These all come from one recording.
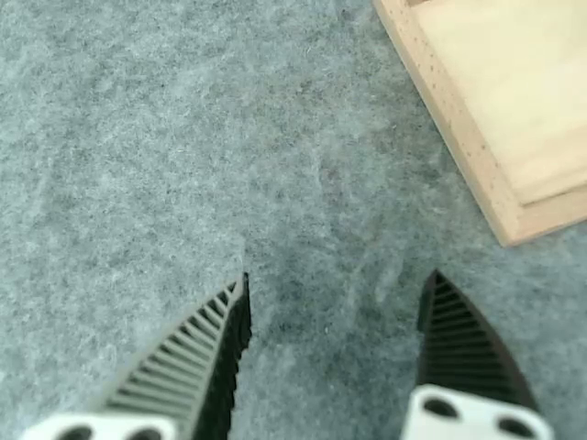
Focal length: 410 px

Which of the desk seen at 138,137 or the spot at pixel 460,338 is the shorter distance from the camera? The spot at pixel 460,338
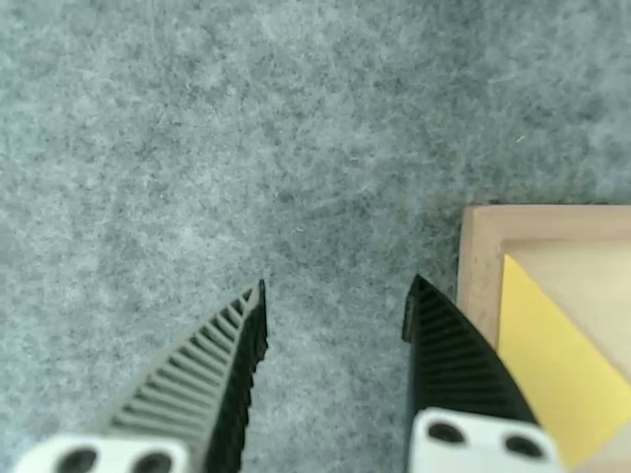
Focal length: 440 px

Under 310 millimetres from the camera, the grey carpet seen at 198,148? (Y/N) Y
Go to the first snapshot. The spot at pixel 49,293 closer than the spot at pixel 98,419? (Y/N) N
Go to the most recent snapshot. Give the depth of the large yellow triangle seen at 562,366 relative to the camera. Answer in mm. 134 millimetres
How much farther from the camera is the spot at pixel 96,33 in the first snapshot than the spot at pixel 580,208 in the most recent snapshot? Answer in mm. 70 millimetres
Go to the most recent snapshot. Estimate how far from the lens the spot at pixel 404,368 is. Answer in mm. 143 millimetres
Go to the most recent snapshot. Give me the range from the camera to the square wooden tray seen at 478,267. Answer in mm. 129 millimetres
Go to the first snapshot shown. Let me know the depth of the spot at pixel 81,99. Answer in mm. 187 millimetres
